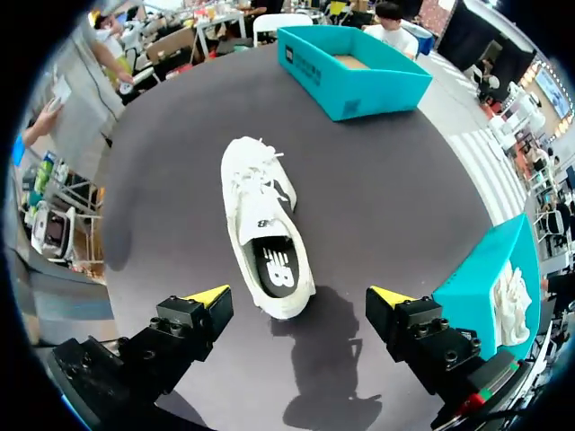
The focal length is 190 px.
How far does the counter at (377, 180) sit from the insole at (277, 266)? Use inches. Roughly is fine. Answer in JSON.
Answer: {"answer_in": 10}
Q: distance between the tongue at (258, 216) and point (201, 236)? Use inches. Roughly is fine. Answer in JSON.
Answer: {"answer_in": 6}
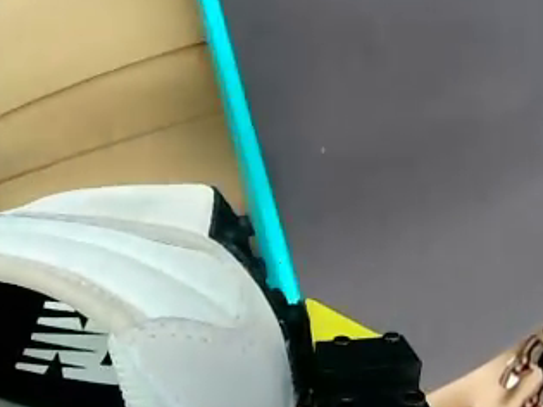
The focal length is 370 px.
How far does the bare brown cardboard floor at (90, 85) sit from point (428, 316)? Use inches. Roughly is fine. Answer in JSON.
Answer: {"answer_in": 16}
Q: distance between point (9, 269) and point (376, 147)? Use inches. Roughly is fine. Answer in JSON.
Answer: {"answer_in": 13}
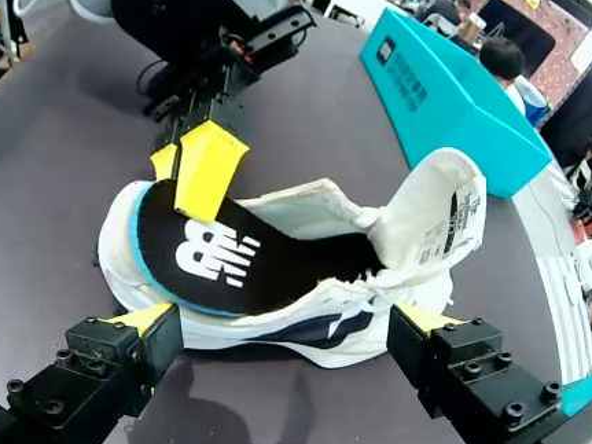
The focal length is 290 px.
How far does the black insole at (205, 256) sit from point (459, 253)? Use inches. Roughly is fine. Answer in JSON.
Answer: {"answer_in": 4}
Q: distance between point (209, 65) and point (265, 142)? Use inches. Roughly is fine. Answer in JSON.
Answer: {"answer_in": 7}
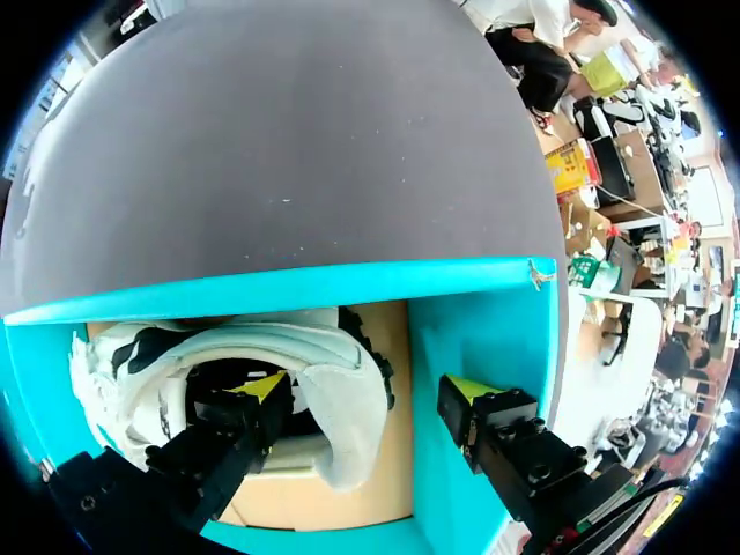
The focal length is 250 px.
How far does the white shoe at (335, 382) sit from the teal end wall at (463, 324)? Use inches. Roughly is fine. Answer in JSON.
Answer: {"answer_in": 3}
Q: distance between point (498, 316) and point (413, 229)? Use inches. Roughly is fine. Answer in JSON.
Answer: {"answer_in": 5}
